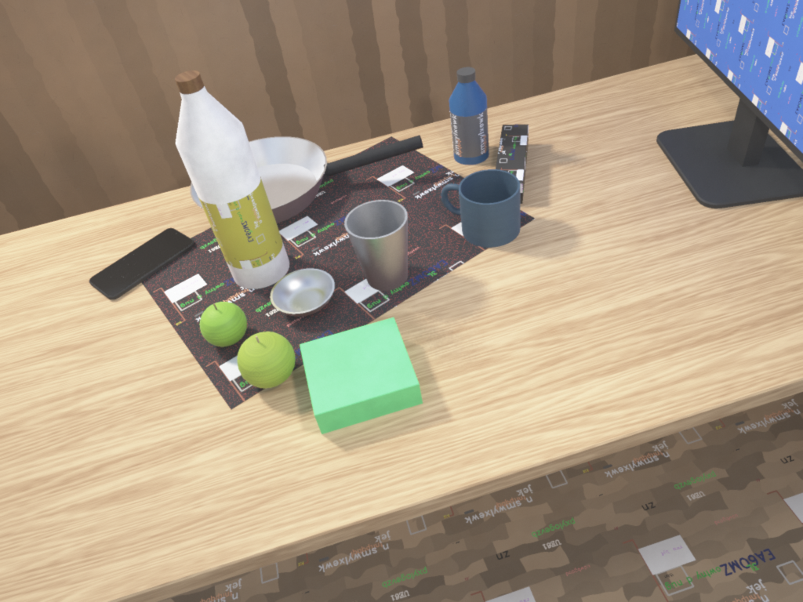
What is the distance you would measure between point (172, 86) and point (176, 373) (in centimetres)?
70.8

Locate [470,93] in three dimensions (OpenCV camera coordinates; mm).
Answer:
(112, -336, 1021)

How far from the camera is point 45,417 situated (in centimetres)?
81.4

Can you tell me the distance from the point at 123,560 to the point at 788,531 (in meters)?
1.234

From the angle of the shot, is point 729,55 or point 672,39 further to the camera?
point 672,39

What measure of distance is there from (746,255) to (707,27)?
403mm

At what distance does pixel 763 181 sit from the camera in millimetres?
946

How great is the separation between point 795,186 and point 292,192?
79.2 centimetres

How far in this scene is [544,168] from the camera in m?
1.063

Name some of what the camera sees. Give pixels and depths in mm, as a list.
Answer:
- bowl [303,291]: 914 mm
- bottle [229,186]: 817 mm

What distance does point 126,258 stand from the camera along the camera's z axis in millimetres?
1025

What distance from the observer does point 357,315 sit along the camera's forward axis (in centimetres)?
87.1

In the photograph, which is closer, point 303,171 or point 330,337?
point 330,337

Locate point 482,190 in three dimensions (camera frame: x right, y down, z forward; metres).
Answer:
(0.124, -0.170, 0.965)

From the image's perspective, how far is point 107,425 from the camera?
0.791 m

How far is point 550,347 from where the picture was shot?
30.91 inches

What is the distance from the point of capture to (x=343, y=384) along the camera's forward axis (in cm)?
73.7

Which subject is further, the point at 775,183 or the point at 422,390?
the point at 775,183
